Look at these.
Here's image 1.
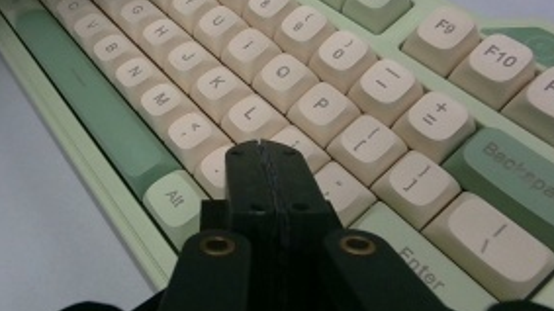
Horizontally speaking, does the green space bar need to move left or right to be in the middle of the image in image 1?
Right
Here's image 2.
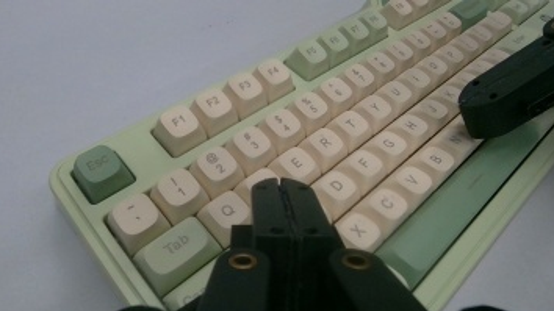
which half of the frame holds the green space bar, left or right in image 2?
Right
